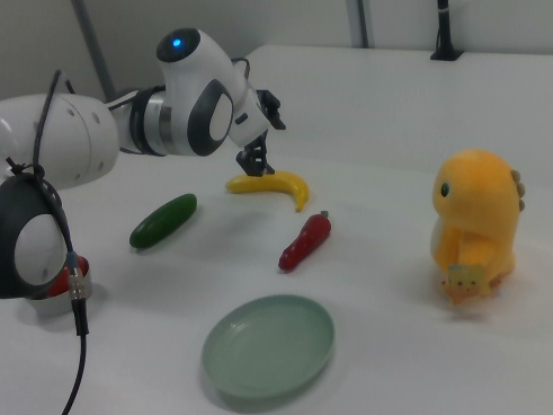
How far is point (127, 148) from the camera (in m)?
1.023
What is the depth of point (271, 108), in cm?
125.7
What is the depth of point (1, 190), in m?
0.646
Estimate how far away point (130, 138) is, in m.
1.007
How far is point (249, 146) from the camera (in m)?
1.183
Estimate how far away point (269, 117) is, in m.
1.220
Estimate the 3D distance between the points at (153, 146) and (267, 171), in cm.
27.8
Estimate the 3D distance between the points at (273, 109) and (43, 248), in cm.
66.6
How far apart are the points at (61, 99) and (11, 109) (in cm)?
6.8
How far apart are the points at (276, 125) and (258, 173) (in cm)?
12.6
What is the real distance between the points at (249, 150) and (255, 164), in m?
0.025
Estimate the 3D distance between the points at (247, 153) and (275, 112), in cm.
11.8
